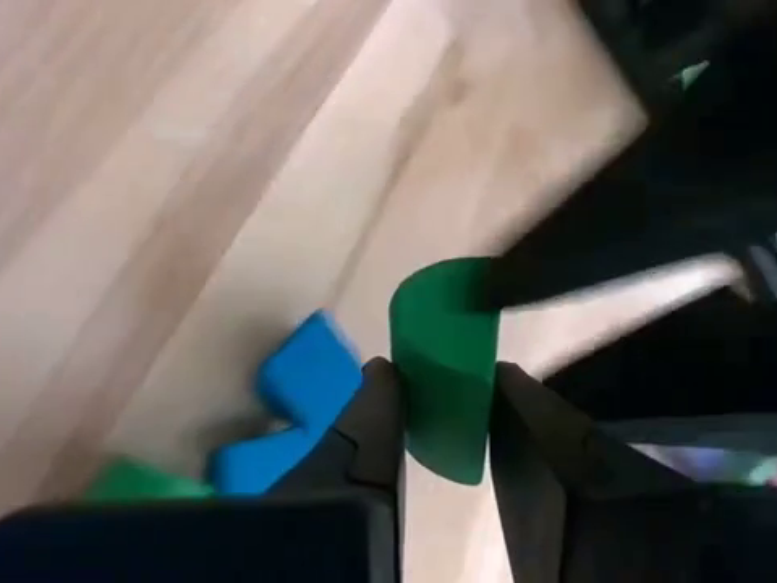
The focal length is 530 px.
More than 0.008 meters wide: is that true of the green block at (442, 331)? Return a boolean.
True
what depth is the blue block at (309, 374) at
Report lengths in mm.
Maybe 170 millimeters.
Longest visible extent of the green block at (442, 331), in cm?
close to 5 centimeters
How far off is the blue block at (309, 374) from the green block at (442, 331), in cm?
8 centimeters or so.
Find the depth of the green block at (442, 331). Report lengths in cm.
It's about 10 centimeters away.
